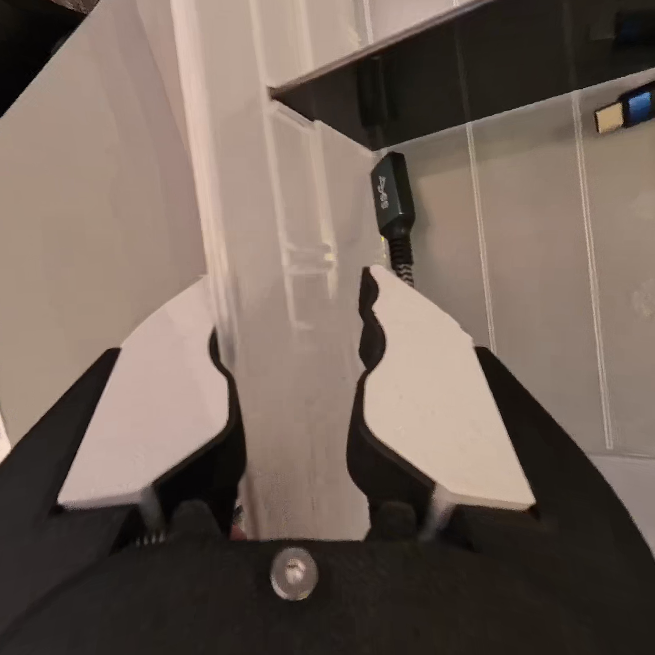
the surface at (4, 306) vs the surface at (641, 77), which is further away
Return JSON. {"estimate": "surface at (4, 306)"}
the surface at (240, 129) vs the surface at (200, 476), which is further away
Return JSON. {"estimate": "surface at (240, 129)"}
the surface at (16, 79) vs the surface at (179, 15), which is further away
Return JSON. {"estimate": "surface at (16, 79)"}
